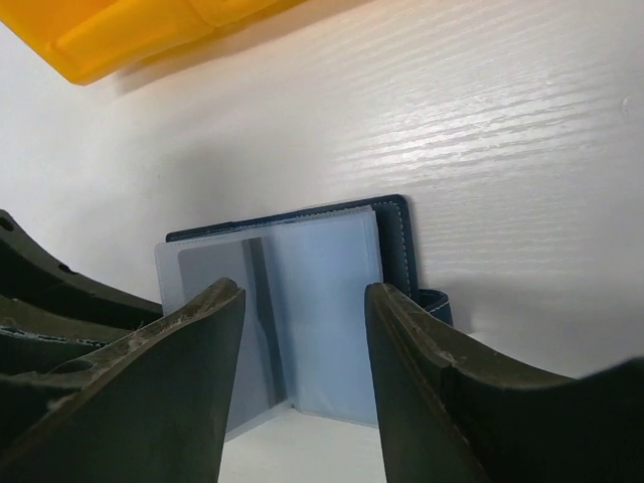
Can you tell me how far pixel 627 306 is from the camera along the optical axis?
15.4cm

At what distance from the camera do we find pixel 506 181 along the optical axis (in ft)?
0.557

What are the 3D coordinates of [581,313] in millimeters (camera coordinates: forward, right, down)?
(161, 95, 26)

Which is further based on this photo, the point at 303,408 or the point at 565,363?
the point at 303,408

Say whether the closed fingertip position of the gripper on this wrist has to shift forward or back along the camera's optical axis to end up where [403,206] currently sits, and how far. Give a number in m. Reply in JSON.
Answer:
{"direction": "forward", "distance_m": 0.041}

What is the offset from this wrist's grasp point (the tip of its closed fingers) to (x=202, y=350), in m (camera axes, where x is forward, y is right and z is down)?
(-0.049, -0.021, 0.008)

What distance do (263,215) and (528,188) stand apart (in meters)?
0.130

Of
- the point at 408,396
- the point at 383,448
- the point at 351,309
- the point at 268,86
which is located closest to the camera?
the point at 408,396

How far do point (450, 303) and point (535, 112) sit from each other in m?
0.082

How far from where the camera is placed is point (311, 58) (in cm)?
20.8

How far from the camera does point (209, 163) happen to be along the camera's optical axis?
25.1 centimetres

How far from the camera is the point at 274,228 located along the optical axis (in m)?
0.220

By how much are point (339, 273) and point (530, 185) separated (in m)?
0.087

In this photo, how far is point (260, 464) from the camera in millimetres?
258

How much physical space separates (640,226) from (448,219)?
6.5cm

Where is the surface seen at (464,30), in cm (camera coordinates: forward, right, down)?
(17.2, 5.6, -8.3)

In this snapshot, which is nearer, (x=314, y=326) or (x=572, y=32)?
(x=572, y=32)

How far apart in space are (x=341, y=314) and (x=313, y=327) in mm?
18

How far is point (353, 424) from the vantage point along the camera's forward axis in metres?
0.219

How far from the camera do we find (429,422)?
0.255 ft

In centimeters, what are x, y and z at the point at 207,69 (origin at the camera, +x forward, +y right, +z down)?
(24.4, -6.5, -9.8)

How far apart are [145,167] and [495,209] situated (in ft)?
0.715

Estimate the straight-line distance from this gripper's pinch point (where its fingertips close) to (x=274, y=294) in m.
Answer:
0.077

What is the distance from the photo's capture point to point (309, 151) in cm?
21.5

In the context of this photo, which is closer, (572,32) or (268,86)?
(572,32)

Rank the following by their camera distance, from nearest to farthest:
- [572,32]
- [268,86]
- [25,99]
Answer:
[572,32] → [268,86] → [25,99]

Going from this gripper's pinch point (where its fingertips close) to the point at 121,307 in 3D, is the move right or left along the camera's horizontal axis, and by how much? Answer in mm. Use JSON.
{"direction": "left", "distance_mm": 86}
